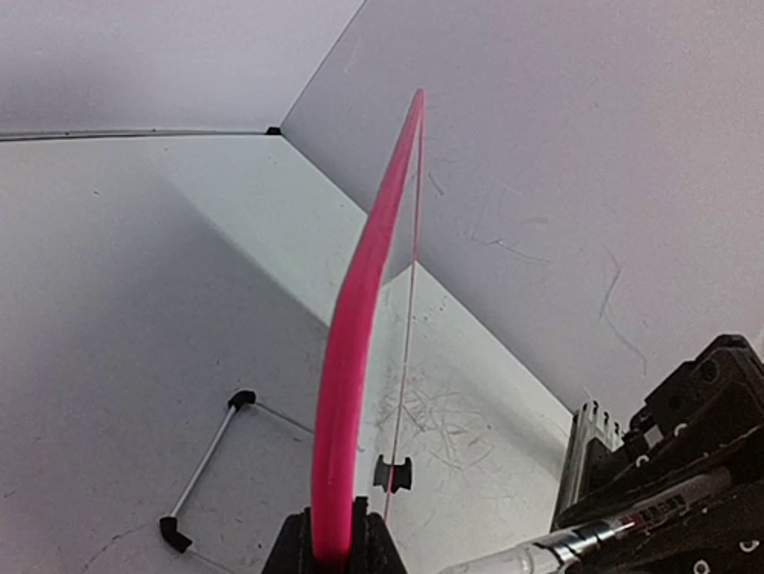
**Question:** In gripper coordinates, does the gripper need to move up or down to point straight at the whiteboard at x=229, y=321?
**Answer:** down

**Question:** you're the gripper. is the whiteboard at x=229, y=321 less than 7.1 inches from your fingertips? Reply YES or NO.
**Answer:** NO

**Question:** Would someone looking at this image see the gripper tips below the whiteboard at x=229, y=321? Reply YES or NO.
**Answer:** YES

